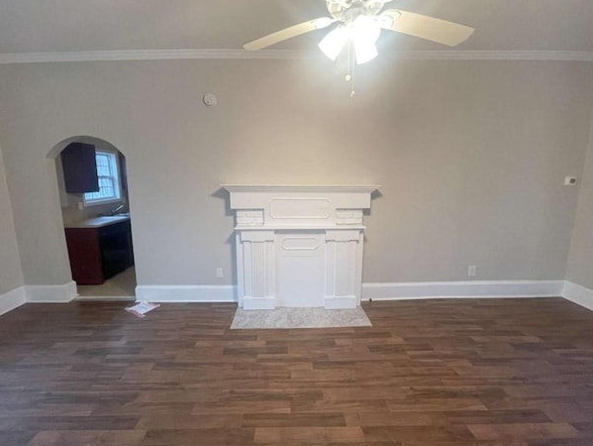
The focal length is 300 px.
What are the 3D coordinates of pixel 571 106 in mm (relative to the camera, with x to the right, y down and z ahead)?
(2919, -1236, 3175)

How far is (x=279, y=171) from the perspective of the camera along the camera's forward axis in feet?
10.4

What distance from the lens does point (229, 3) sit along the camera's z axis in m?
2.30

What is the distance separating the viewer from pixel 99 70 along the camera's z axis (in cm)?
296

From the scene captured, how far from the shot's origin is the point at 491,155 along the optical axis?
324 centimetres

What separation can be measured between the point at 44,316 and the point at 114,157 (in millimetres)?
3033

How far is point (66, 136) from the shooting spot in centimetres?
308

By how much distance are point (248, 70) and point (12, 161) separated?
2707 mm

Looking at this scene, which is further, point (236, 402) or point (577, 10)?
point (577, 10)

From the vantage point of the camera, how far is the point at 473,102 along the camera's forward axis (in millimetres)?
3130

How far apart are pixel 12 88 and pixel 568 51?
566 cm

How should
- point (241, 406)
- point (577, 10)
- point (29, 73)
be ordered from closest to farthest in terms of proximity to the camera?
point (241, 406) < point (577, 10) < point (29, 73)

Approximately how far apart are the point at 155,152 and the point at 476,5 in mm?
3181

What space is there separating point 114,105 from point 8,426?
108 inches

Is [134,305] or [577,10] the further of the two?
[134,305]

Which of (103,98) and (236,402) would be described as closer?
(236,402)

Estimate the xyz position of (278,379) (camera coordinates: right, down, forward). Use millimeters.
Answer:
(-131, 1125, 2152)

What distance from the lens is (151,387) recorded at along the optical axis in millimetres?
2070

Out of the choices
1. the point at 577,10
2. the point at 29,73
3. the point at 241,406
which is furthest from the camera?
the point at 29,73

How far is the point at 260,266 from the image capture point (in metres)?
3.15

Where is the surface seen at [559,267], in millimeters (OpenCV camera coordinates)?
(3070, 513, 3514)

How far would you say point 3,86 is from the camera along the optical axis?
297 centimetres

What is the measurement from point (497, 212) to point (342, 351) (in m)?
2.38
